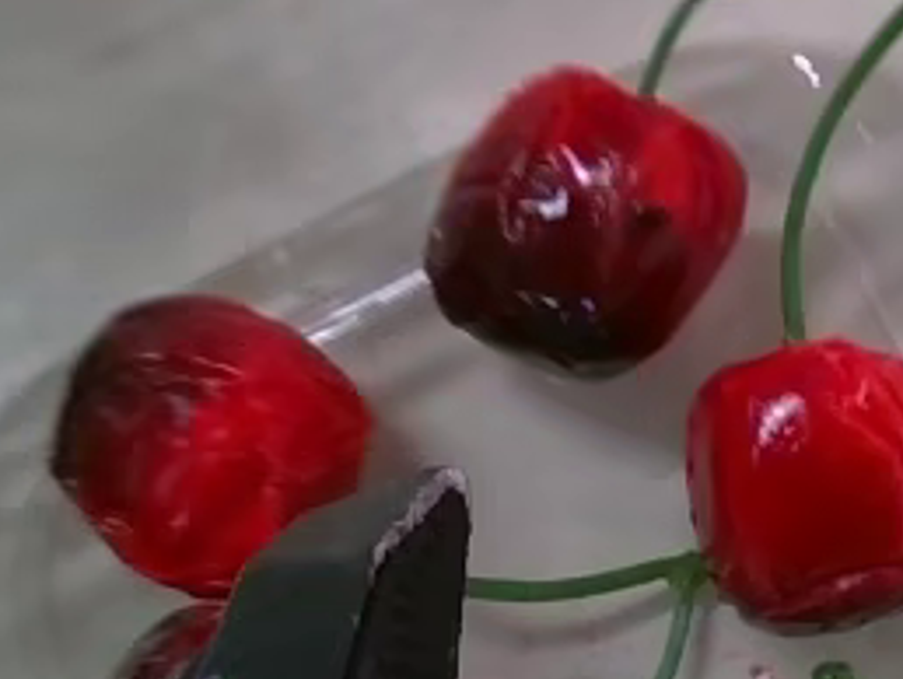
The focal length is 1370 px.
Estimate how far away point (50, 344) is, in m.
0.164
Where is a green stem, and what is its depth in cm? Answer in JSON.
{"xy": [789, 253], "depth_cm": 15.6}
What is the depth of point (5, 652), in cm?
16.0
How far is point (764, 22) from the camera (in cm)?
15.8
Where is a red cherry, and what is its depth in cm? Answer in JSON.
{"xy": [593, 204], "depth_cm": 13.9}
